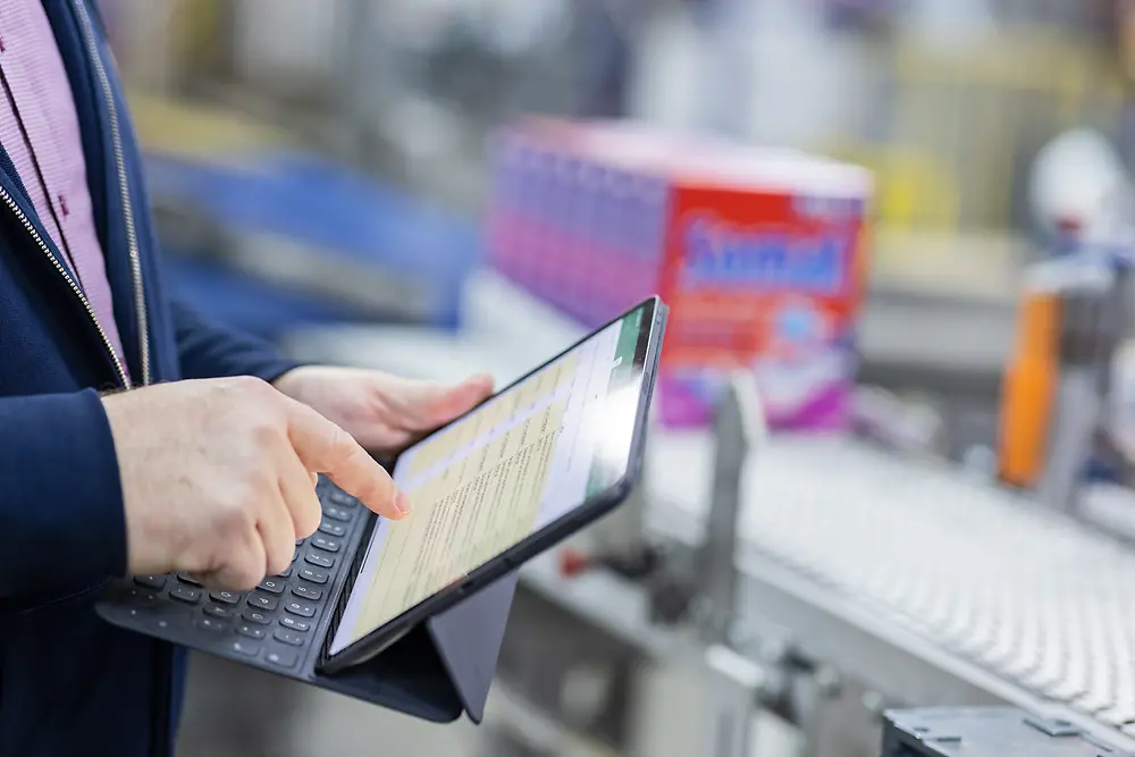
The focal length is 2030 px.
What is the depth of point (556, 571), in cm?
169.9
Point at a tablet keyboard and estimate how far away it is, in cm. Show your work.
Pixel: (265, 606)
Edge pixels: (165, 633), (349, 558)
Apparent size = sqrt((349 - 165)^2 + (633 - 558)^2) = 199 px
True size ≈ 11.0 cm
Depth = focal length * true size / apparent size = 2030 * 11.0 / 199 = 112.2 cm
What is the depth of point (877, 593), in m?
1.425
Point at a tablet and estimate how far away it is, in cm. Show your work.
Pixel: (503, 485)
Edge pixels: (319, 662), (663, 328)
Apparent size = sqrt((663 - 319)^2 + (662 - 328)^2) = 479 px
True size ≈ 26.0 cm
Depth = focal length * true size / apparent size = 2030 * 26.0 / 479 = 110.2 cm
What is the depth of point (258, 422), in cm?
103.5
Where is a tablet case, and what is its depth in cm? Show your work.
Pixel: (391, 675)
Edge pixels: (98, 611), (496, 662)
Apparent size = sqrt((496 - 98)^2 + (662 - 611)^2) = 401 px
True size ≈ 21.6 cm
Depth = focal length * true size / apparent size = 2030 * 21.6 / 401 = 109.3 cm
